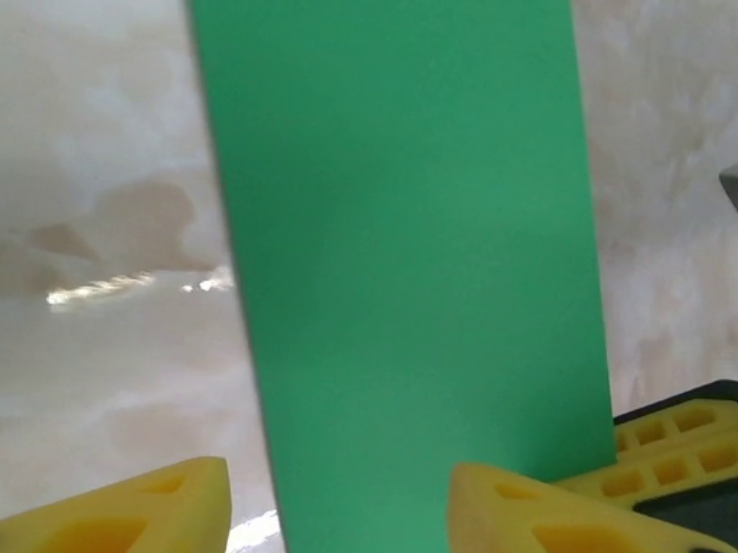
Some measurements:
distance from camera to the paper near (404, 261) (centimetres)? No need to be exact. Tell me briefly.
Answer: From where the picture was taken, the paper near (404, 261) is about 15 cm away.
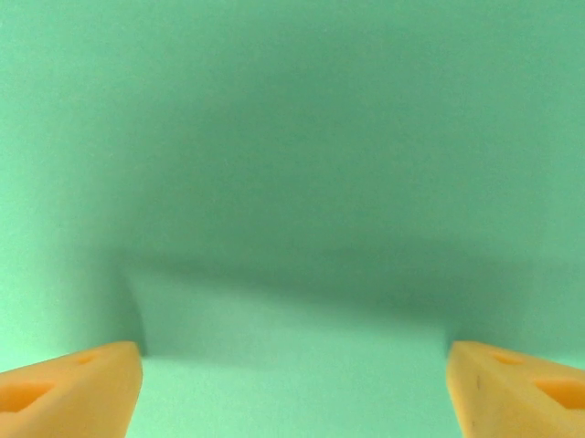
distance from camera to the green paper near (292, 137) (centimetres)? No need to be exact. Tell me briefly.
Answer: From where the picture was taken, the green paper near (292, 137) is about 8 cm away.
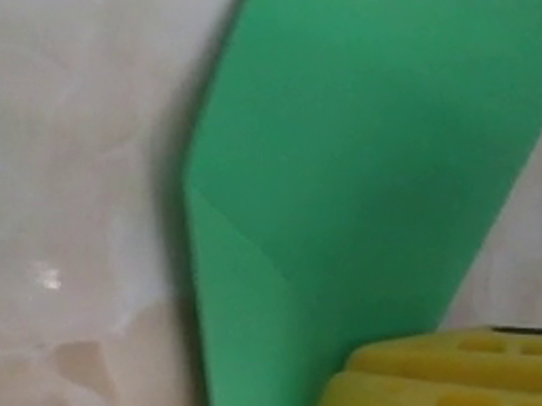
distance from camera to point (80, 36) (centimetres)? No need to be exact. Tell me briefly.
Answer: From where the picture was taken, point (80, 36) is about 13 cm away.
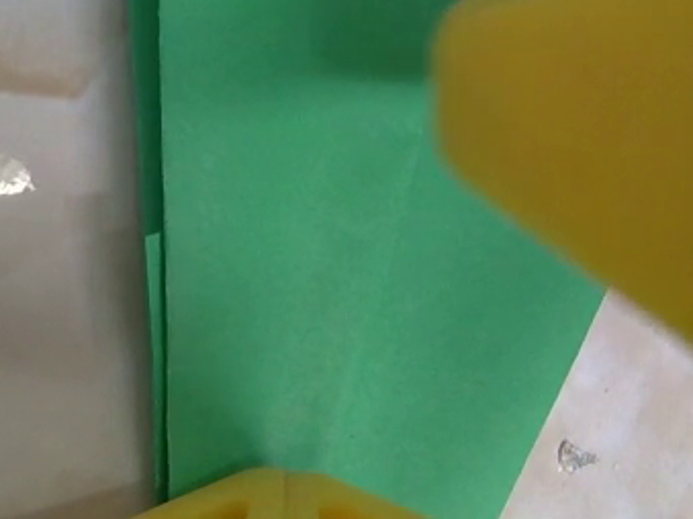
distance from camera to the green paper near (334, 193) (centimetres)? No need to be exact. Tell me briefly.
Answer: From where the picture was taken, the green paper near (334, 193) is about 10 cm away.
